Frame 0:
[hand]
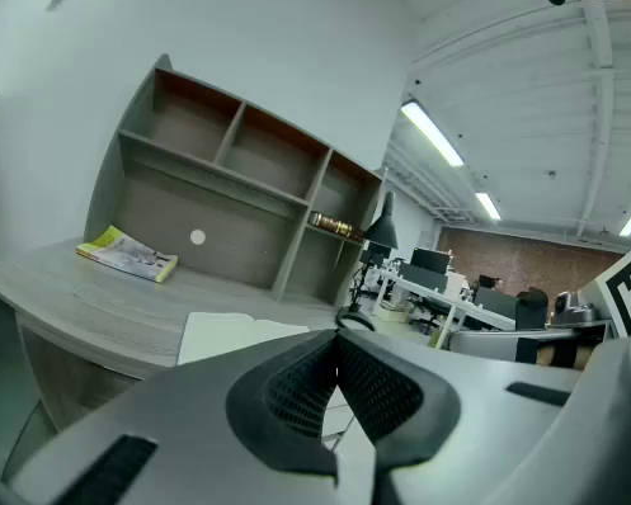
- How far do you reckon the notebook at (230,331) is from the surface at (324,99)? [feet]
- 3.0 ft
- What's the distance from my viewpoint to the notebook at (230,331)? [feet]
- 1.3 ft
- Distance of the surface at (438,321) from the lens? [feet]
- 9.6 ft
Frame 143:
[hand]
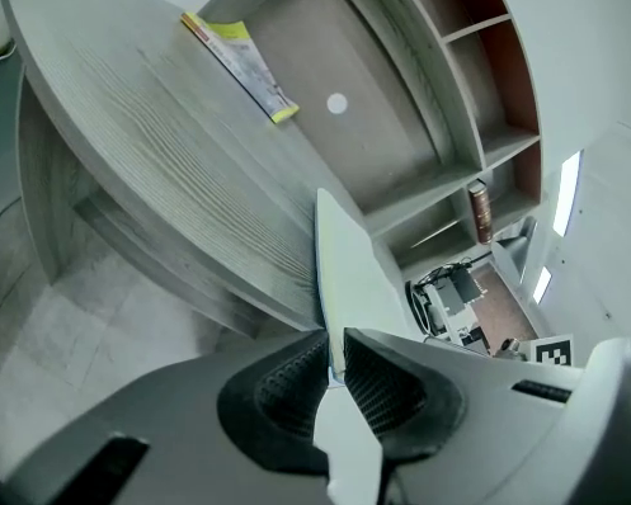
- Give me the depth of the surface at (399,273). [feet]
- 2.0 ft
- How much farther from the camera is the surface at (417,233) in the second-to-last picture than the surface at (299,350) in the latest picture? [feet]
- 13.8 ft
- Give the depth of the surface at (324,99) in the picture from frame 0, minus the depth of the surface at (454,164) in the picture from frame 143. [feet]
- 0.9 ft
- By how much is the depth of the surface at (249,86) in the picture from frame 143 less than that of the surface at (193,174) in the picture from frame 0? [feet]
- 1.0 ft
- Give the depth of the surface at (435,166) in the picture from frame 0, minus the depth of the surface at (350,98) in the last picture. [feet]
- 7.9 ft
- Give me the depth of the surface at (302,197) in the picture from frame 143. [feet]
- 0.8 ft
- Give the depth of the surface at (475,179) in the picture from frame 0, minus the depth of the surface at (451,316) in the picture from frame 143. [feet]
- 1.8 ft
